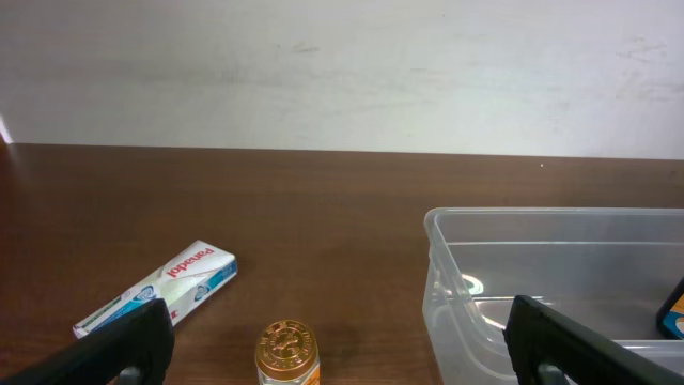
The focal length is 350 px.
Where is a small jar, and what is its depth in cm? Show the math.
Position in the image: (289, 364)
Endpoints: (255, 352), (317, 352)
Apparent span = 317 − 255 = 62 px
Physical span ≈ 4.0 cm
Distance from the camera = focal length × physical span ÷ apparent span = 350 × 4.0 ÷ 62 = 22.6 cm
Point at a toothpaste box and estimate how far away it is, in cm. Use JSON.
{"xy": [184, 282], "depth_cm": 29.9}
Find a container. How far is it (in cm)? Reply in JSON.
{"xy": [592, 260], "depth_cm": 31.4}
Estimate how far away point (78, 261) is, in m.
0.36
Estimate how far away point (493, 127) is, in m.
0.64
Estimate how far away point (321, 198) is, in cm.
49.4
